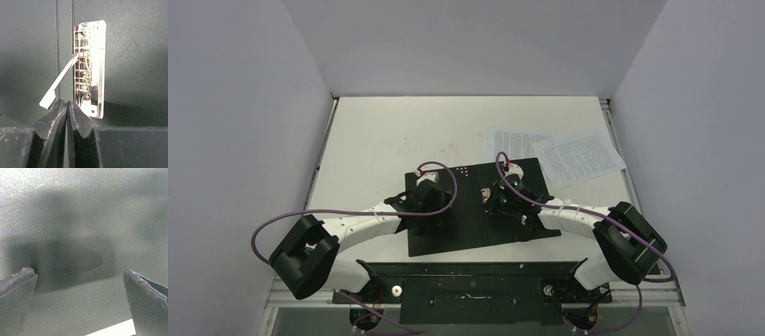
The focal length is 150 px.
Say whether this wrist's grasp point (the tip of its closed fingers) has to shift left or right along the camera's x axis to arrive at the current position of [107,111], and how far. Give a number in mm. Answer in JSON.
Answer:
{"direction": "right", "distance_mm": 42}

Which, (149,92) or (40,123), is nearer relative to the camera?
(40,123)

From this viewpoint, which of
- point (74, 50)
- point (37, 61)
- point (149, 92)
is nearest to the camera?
point (149, 92)

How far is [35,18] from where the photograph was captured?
18.1cm

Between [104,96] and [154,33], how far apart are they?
0.242ft

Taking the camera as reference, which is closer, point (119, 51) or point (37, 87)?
point (119, 51)

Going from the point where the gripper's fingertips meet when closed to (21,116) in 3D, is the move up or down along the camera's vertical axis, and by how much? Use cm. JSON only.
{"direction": "down", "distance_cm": 3.1}

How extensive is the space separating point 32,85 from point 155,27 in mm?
155

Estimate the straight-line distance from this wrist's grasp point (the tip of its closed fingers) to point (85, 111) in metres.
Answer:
0.033

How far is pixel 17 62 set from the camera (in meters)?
0.204

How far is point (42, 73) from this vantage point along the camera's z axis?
190 mm

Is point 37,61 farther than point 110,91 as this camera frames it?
Yes

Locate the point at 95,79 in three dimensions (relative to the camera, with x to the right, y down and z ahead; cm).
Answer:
(1.1, -0.5, 16.0)

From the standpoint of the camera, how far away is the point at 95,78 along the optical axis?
0.160m

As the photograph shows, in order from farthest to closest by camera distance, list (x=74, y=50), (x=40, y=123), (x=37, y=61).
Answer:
(x=37, y=61)
(x=74, y=50)
(x=40, y=123)

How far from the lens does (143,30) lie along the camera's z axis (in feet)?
0.454

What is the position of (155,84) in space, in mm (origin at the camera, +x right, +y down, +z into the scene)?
(63, 1, 142)

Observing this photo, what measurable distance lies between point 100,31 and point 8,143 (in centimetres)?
14.1

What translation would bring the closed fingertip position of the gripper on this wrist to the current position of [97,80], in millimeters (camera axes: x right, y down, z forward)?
(31, -22, 11)

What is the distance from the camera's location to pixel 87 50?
160 mm

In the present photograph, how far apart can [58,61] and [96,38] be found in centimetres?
5.2

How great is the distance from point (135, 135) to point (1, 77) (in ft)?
0.771

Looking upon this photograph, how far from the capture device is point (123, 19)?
0.143m

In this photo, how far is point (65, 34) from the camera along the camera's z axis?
168 mm

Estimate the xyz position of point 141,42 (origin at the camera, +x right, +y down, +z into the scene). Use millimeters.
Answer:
(51, -37, 140)

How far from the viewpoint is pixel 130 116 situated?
155mm

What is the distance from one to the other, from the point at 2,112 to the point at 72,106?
173mm
